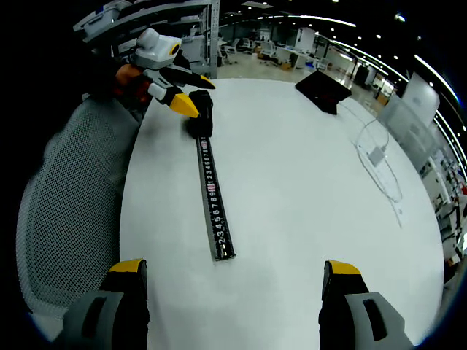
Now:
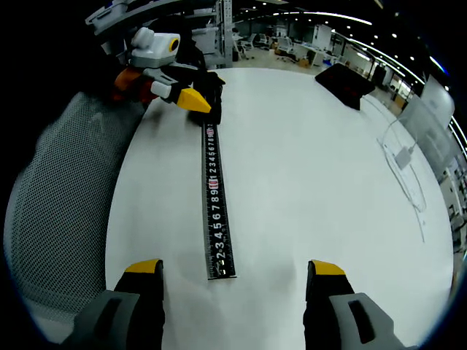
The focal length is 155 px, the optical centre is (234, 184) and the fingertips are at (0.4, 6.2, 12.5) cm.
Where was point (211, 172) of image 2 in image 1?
[208, 178]
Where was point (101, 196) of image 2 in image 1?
[108, 200]
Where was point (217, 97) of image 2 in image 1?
[209, 113]
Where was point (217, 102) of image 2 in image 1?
[209, 117]
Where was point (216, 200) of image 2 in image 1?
[214, 200]
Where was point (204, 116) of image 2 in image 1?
[197, 128]
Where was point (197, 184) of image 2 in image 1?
[196, 187]
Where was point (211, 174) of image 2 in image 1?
[209, 180]
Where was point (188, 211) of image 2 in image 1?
[191, 211]
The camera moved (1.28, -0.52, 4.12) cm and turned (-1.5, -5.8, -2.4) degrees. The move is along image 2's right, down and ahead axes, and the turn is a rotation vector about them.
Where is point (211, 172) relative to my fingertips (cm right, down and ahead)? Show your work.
Match in image 1: (208, 178)
Lens distortion: small
With the camera's turn undone = (208, 178) rotated by (1.5, 5.8, 2.4) degrees = (224, 173)
Parallax in x = 224 - 211 = 13 px
Pixels from centre = 224 - 234 = -10 px
Depth = (focal length × move right - pixels from centre × move ahead) / parallax = (155 × 1.28 - (-10) × 4.12) / 13 = (198.4 - (-41.2)) / 13 = 239.6 / 13 = 18.4 cm
Right of the camera = (x - centre x) × depth / focal length = (211 - 234) × 18.4 / 155 = -2.7 cm
Down from the camera = (y - centre y) × depth / focal length = (172 - 184) × 18.4 / 155 = -1.4 cm
From the fingertips = (right, down, depth) - fingertips = (-2.7, -1.4, 18.4) - (0.4, 6.2, 12.5) = (-3.1, -7.6, 5.9) cm
Between the fingers? no
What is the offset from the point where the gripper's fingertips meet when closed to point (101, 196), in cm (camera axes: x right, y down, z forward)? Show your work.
Match in image 1: (108, 200)
Lens distortion: too large to triangulate
Estimated depth ≈ 18.1 cm
Right of the camera ≈ -21.4 cm
Down from the camera ≈ 1.9 cm
From the fingertips = (right, down, depth) - fingertips = (-21.4, 1.9, 18.1) - (0.4, 6.2, 12.5) = (-21.8, -4.3, 5.6) cm
Between the fingers? no
